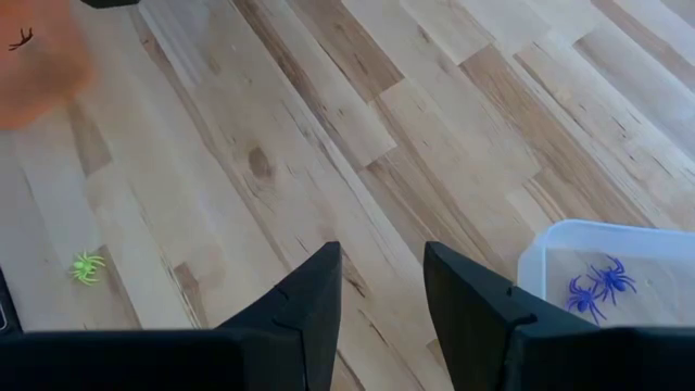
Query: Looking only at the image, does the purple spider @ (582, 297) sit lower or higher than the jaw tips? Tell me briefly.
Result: The purple spider @ (582, 297) is lower in the image.
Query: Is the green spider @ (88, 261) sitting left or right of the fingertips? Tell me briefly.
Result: Left, as far as I can tell.
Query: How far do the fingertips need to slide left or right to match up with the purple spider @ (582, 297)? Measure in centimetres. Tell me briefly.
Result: 15.8 cm to the right or so.
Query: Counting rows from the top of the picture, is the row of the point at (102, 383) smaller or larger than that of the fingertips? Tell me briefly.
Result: The row number is larger for the point at (102, 383).
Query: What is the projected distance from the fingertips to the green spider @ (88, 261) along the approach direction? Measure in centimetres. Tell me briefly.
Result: Approximately 17.5 cm.
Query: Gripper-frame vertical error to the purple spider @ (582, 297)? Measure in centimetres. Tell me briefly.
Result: Move the gripper 10.6 cm down.
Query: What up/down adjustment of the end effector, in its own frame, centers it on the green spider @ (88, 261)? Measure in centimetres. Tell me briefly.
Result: Around 11.0 cm down, I think.
